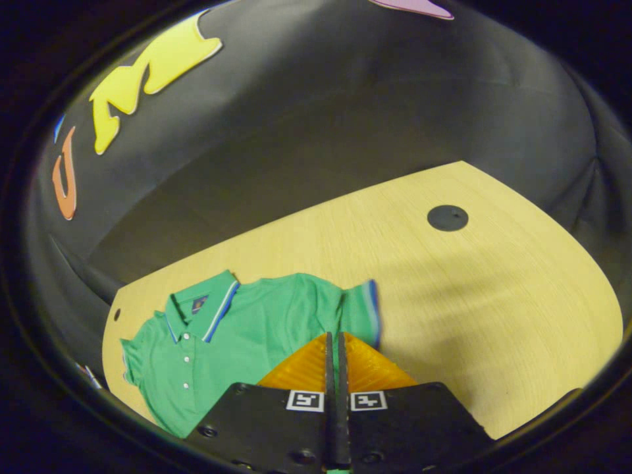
Query: Pixel (x=412, y=257) is how far from the camera? Use cm. Number only.
Result: 20.4
Query: does the camera sit more than 6.4 cm from the table located at (x=474, y=316)
(Y/N)
Result: Y.
Query: What is the depth value of the shirt located at (x=230, y=323)? Use cm. Number only.
Result: 22.4
